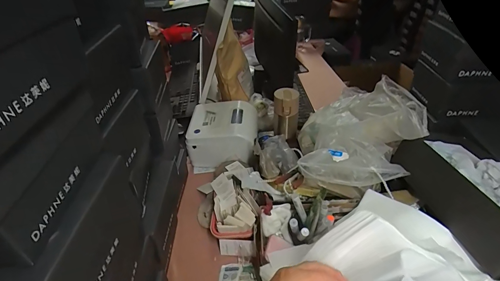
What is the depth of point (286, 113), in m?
0.742
